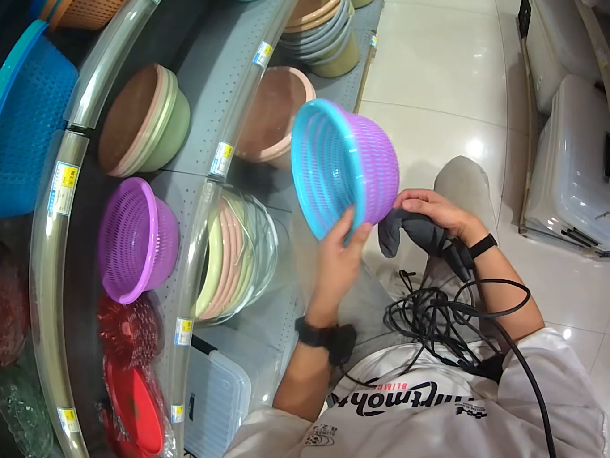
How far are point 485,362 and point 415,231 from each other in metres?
0.286

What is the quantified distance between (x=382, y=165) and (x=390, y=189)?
0.043 meters

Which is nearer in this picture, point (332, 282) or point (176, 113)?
point (332, 282)

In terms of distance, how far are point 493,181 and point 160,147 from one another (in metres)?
1.197

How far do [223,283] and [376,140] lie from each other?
0.438 meters

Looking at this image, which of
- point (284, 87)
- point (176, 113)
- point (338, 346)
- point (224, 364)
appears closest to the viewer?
point (338, 346)

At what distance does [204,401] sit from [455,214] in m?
0.975

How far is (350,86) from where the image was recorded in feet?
3.608

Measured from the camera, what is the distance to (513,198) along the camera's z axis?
35.62 inches

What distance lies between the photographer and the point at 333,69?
3.438 ft

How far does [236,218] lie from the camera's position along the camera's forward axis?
0.653 m

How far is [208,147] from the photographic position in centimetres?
56.5

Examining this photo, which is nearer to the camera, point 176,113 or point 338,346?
point 338,346

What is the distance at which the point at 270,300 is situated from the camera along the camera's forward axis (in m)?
1.176

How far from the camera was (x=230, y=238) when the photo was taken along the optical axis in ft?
1.997

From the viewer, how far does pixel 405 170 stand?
1.105 meters

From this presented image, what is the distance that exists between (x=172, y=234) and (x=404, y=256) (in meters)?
0.896

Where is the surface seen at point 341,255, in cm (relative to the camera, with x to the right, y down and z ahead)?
(5.2, 3.7, 38.7)

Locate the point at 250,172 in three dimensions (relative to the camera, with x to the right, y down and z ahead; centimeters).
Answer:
(-25.6, -26.3, 124.3)

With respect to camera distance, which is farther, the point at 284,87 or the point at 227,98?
the point at 284,87

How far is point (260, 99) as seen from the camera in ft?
3.338

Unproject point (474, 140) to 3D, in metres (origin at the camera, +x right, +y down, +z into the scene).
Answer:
(0.739, -0.384, 0.990)

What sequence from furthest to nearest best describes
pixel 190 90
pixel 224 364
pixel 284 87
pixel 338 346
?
pixel 284 87, pixel 224 364, pixel 190 90, pixel 338 346
